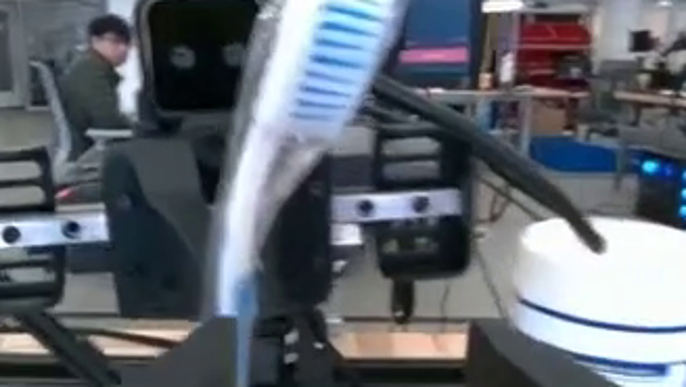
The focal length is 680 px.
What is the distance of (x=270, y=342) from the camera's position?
1.948ft

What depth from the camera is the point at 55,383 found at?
0.596 m

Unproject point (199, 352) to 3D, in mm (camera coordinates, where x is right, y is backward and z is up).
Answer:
(-19, -88, -21)

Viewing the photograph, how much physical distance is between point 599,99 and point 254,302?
5.613 metres

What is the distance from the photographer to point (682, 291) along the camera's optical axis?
353 mm

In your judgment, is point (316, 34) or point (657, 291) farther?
point (657, 291)

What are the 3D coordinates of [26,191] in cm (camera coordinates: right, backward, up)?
(-10.8, -22.3, 0.1)

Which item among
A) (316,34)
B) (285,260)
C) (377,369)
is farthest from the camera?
(377,369)

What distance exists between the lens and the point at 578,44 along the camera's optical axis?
17.389ft

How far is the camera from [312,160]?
0.401 feet

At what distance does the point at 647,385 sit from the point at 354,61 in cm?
31.0

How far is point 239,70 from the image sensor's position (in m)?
0.243

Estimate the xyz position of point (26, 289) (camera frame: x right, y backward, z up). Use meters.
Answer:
(-0.112, -0.230, -0.034)

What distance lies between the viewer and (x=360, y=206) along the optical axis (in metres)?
0.242

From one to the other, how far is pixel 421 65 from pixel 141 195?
31.73 inches

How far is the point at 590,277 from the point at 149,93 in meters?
0.243

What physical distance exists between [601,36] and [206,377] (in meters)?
5.673

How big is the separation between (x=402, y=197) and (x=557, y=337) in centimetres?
17.2

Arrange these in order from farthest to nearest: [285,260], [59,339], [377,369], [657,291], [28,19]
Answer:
1. [28,19]
2. [377,369]
3. [59,339]
4. [657,291]
5. [285,260]

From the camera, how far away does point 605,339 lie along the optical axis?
1.161 feet

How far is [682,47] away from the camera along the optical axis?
5167 millimetres

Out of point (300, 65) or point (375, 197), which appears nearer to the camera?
point (300, 65)
